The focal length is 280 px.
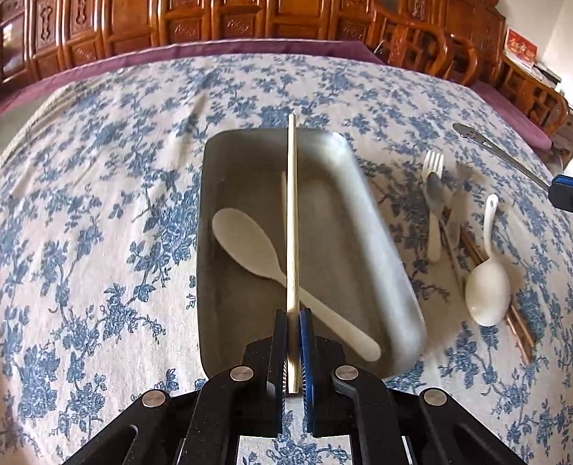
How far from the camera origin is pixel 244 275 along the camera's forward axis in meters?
0.209

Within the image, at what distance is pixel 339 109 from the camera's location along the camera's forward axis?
382mm

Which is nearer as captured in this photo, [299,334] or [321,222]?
[299,334]

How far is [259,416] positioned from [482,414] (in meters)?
0.206

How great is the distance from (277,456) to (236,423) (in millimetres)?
113

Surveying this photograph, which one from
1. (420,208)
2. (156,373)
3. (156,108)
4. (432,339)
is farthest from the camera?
(156,108)

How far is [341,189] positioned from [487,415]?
0.244 metres

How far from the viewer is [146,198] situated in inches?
9.78

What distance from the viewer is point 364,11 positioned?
36.40 inches

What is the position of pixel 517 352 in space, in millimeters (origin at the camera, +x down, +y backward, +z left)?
(108, -180, -215)

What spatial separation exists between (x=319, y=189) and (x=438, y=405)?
0.231 m

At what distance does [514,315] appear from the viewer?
0.200m

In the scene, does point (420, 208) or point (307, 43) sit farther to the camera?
point (307, 43)

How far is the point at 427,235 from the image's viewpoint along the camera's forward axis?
0.827 feet

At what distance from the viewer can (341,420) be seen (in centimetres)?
6.4

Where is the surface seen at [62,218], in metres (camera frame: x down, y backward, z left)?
(-0.018, -0.227, 0.233)

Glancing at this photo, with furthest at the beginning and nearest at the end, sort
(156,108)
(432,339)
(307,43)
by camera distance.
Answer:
1. (307,43)
2. (156,108)
3. (432,339)

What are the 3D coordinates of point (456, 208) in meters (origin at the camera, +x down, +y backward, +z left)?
(-0.030, -0.284, -0.195)

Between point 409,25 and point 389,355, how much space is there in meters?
1.022

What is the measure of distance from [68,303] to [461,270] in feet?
1.153

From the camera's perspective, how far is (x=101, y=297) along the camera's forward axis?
0.612 feet

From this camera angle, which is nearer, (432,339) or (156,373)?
(156,373)

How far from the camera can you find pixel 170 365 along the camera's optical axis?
0.539 ft
